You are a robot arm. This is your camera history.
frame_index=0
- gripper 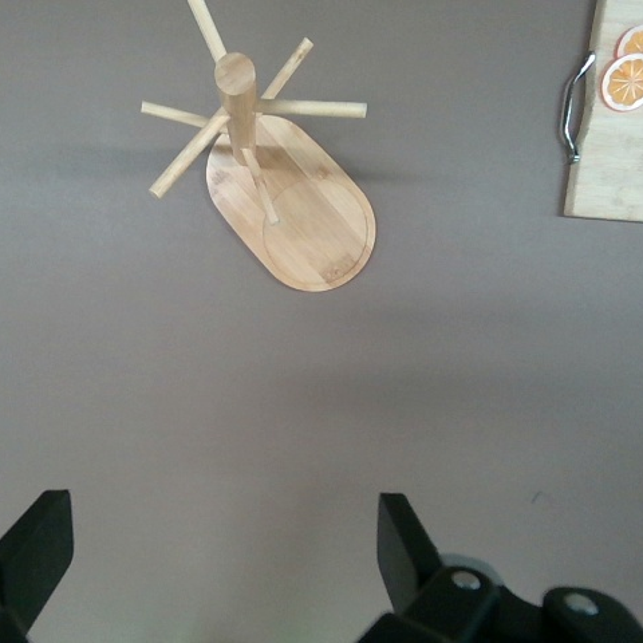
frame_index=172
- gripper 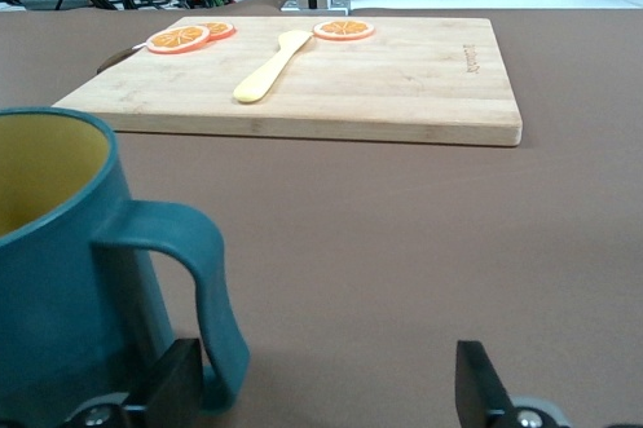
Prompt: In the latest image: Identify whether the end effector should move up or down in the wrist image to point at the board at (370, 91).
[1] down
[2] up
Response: 2

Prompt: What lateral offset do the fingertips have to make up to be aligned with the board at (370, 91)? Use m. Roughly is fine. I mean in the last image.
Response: Right 0.02 m

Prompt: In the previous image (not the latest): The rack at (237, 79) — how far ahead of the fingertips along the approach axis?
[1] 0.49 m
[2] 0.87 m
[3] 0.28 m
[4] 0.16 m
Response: 4

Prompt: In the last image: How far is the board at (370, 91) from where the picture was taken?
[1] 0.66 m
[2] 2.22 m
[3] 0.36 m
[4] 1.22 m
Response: 3

